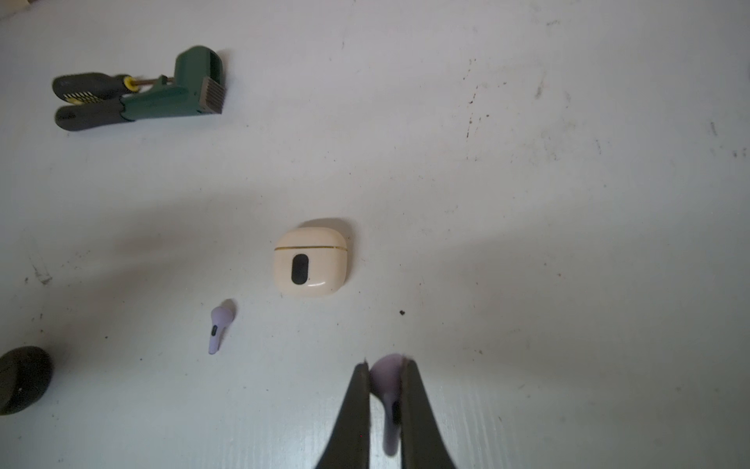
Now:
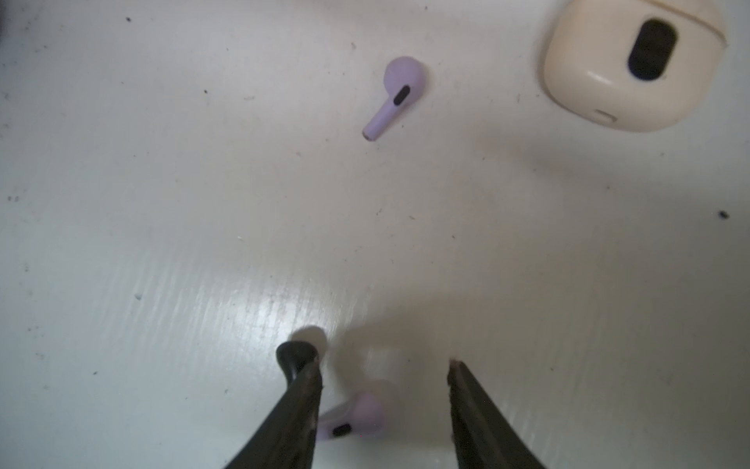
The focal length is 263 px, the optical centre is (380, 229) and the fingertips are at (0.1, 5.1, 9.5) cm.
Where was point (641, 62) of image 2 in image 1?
[298, 276]
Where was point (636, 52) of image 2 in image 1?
[294, 272]
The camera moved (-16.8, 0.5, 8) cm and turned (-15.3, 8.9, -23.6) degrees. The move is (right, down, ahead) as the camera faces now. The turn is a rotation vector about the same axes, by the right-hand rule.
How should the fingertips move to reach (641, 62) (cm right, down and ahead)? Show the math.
Match in image 1: (298, 276)
Lens distortion: small
Without the rotation = (298, 276) rotated by (15.3, -8.9, 23.6) degrees = (252, 160)
Parallax in x = 252 - 641 = -389 px
Pixels from centre = 252 - 380 = -128 px
Depth = (focal length × move right - pixels from centre × move ahead) / parallax = (263 × (-16.8) - (-128) × 8) / (-389) = (-4418.4 - (-1024)) / (-389) = -3394.4 / (-389) = 8.7 cm
Right of the camera ≈ 8.7 cm
Down from the camera ≈ -5.2 cm
Offset = (right, down, depth) - fingertips = (8.7, -5.2, 8.7) - (0.1, 5.1, 9.5) = (8.6, -10.3, -0.8) cm
Is that point where the fingertips would close? no
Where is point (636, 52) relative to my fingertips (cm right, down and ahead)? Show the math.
Match in image 1: (294, 272)
Lens distortion: small
Without the rotation = (294, 272) rotated by (15.3, -8.9, 23.6) degrees = (249, 154)
Parallax in x = 249 - 636 = -387 px
Pixels from centre = 249 - 380 = -131 px
Depth = (focal length × move right - pixels from centre × move ahead) / parallax = (263 × (-16.8) - (-131) × 8) / (-387) = (-4418.4 - (-1048)) / (-387) = -3370.4 / (-387) = 8.7 cm
Right of the camera ≈ 8.5 cm
Down from the camera ≈ -5.5 cm
Offset = (right, down, depth) - fingertips = (8.5, -5.5, 8.7) - (0.1, 5.1, 9.5) = (8.4, -10.6, -0.8) cm
Is that point where the fingertips would close? no
